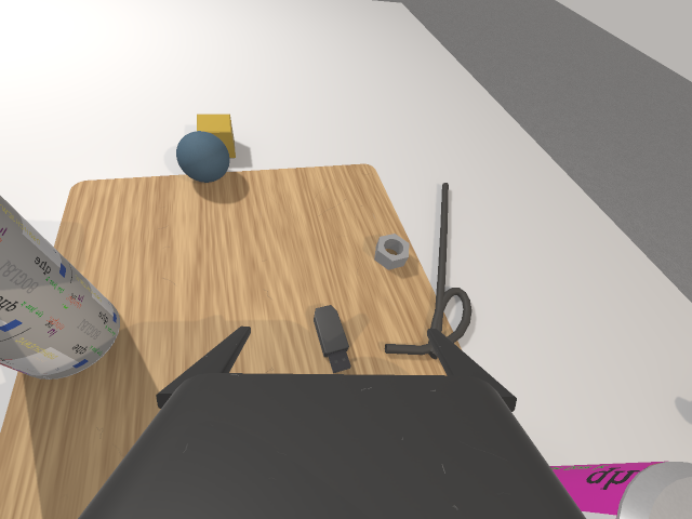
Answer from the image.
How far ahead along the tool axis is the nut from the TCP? About 3.8 inches
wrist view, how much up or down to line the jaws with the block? 5.0 inches up
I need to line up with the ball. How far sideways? 4.4 inches to the left
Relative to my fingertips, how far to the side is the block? 4.4 inches to the left
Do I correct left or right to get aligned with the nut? Right
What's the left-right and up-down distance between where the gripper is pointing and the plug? 0.2 inches to the left and 0.7 inches down
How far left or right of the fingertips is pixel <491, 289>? 5.1 inches to the right
